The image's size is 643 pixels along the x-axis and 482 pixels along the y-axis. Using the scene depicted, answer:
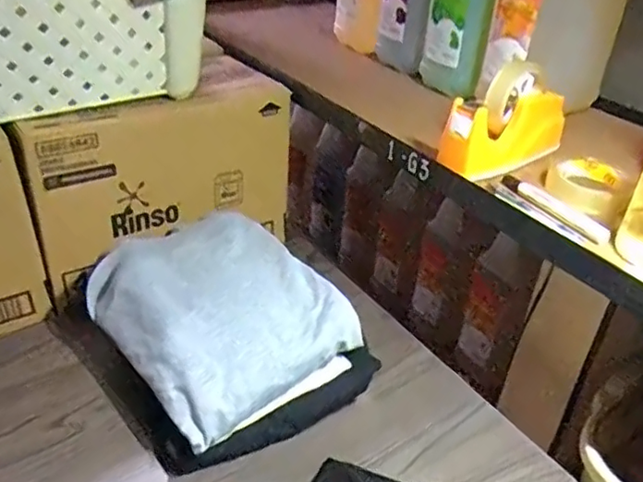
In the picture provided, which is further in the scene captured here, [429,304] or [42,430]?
[429,304]

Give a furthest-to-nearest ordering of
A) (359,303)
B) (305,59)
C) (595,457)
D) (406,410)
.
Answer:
(305,59)
(359,303)
(406,410)
(595,457)

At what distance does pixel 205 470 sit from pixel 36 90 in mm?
501

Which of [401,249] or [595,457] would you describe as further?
[401,249]

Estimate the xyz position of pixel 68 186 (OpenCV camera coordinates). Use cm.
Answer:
(-34.0, -7.4, 82.7)

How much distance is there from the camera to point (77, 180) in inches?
32.72

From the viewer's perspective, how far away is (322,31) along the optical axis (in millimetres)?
1574

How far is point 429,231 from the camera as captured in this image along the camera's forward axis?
1127mm

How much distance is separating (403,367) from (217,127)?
0.441m

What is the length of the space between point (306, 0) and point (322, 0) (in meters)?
0.056

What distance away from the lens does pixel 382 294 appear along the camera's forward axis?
4.277ft

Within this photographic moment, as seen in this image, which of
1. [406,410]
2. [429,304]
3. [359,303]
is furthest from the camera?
[429,304]

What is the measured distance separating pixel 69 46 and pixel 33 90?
2.81 inches

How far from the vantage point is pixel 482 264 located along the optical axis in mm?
1060

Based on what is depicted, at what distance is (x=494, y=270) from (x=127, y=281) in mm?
602

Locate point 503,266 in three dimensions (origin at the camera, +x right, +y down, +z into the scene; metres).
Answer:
(0.305, 0.042, 1.028)

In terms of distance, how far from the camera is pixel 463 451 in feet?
2.451

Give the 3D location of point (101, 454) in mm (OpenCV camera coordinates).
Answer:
(-257, 249, 717)

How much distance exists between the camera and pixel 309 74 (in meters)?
1.623

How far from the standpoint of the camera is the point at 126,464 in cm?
70.3

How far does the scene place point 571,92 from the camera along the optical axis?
36.27 inches

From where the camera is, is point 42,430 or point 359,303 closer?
point 42,430

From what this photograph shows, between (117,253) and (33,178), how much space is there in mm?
141
